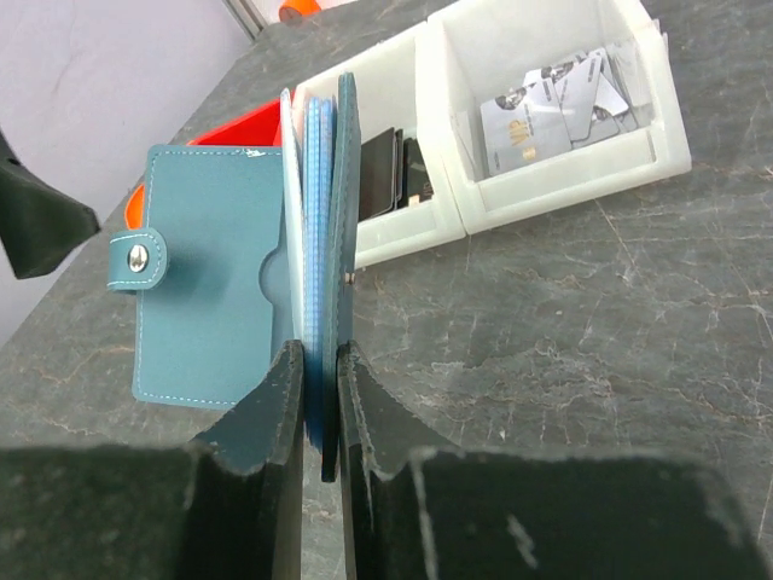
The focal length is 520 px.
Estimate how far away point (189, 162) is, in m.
0.206
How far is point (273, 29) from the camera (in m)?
0.820
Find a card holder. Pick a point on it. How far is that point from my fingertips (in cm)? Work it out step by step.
Where the fingertips would meet: at (322, 350), depth ≈ 15.0 cm
Card holder: at (201, 262), depth ≈ 20.0 cm
Forward = object depth - fingertip depth = 20.0 - 15.0 = 5.0 cm
Right of the fingertips ≈ -4.7 cm
Down from the fingertips ≈ -2.8 cm
Straight-line distance = √(forward² + right² + down²) = √(5.0² + (-4.7)² + (-2.8)²) = 7.4 cm
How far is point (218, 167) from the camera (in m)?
0.204
